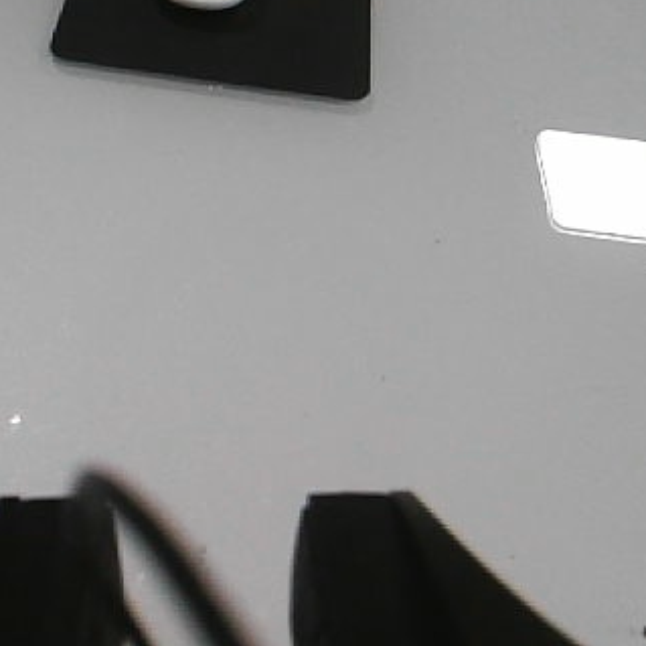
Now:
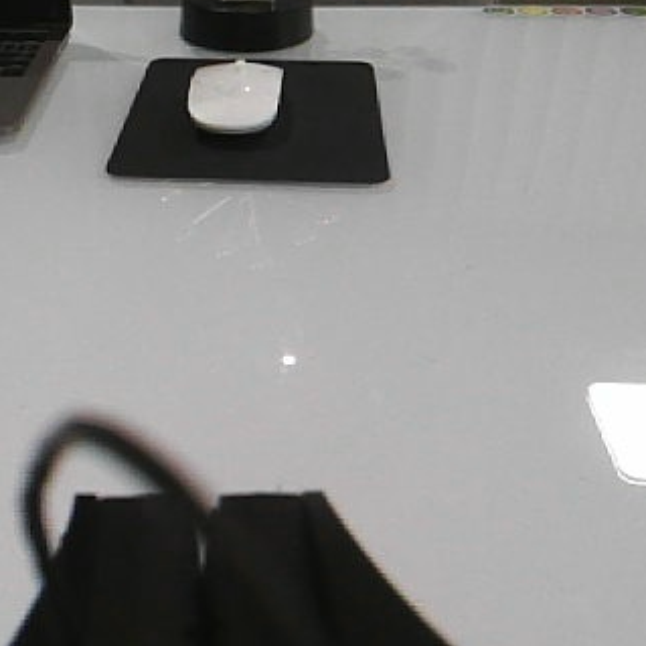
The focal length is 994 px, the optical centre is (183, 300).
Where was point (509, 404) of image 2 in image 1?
[454, 440]
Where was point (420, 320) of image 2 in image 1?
[376, 313]
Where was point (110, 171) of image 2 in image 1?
[55, 50]
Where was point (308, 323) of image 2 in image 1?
[258, 307]
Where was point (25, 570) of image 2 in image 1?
out of view
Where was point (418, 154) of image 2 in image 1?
[403, 54]
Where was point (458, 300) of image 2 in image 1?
[420, 286]
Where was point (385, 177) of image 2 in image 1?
[364, 90]
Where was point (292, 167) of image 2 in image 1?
[262, 64]
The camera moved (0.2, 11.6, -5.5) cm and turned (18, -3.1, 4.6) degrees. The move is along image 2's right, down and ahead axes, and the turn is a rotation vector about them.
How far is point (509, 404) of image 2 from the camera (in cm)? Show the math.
Match in image 1: (454, 440)
Lens distortion: small
With the camera's turn undone = (454, 440) rotated by (-18, 3.1, -4.6) degrees = (568, 762)
Disparity in y = 762 - 404 = 358 px
Pixels from centre = 762 - 300 = 462 px
Depth = (focal length * move down - pixels from centre * move ahead) / disparity = (994 * 11.6 - 462 * (-5.5)) / 358 = (11530.4 - (-2541)) / 358 = 14071.4 / 358 = 39.3 cm
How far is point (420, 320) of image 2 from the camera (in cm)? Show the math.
Match in image 1: (376, 313)
Lens distortion: small
With the camera's turn undone = (376, 313) rotated by (-18, 3.1, -4.6) degrees = (458, 620)
Disparity in y = 620 - 320 = 300 px
Pixels from centre = 620 - 300 = 320 px
Depth = (focal length * move down - pixels from centre * move ahead) / disparity = (994 * 11.6 - 320 * (-5.5)) / 300 = (11530.4 - (-1760)) / 300 = 13290.4 / 300 = 44.3 cm
